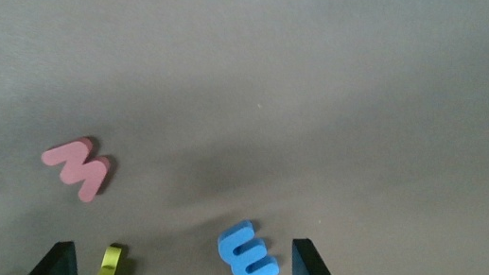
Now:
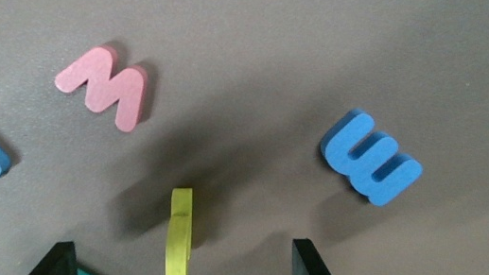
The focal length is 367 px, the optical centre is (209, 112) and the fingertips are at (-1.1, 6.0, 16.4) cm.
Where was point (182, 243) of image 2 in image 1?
out of view
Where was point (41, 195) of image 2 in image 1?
[5, 230]
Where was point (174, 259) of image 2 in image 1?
out of view
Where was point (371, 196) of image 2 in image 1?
out of view
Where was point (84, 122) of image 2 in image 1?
[55, 187]
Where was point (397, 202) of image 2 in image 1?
out of view
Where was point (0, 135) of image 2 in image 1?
out of view
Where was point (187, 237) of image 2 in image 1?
out of view
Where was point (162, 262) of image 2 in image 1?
out of view
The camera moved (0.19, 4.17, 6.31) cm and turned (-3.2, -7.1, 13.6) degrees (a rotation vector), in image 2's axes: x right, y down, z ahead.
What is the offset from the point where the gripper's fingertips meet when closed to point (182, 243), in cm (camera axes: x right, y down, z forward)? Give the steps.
Match in image 1: out of view, so can't triangulate
Estimated depth ≈ 14.3 cm
Right of the camera = (x − centre x) × depth / focal length = (182 − 209) × 14.3 / 367 = -1.1 cm
Down from the camera = (y − centre y) × depth / focal length = (243 − 112) × 14.3 / 367 = 5.1 cm
From the fingertips = (right, down, depth) − fingertips = (-1.1, 5.1, 14.3) − (-1.1, 6.0, 16.4) = (0.0, -0.9, -2.1) cm
Would closing now pinch that exact spot? maybe
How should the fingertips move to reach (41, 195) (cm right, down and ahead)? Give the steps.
Match in image 1: (5, 230)
Lens distortion: small
Corrected for the turn = (5, 230) rotated by (3.2, 7.1, -13.6) degrees = (92, 238)
Disparity in x = 92 − 41 = 51 px
Pixels from centre = 92 − 209 = -117 px
Depth = (focal length × move right − pixels from centre × move ahead) / disparity = (367 × 0.19 − (-117) × 6.31) / 51 = (69.73 − (-738.27)) / 51 = 808 / 51 = 15.8 cm
Right of the camera = (x − centre x) × depth / focal length = (41 − 209) × 15.8 / 367 = -7.2 cm
Down from the camera = (y − centre y) × depth / focal length = (195 − 112) × 15.8 / 367 = 3.6 cm
From the fingertips = (right, down, depth) − fingertips = (-7.2, 3.6, 15.8) − (-1.1, 6.0, 16.4) = (-6.1, -2.4, -0.6) cm
Would closing now pinch that exact spot? no
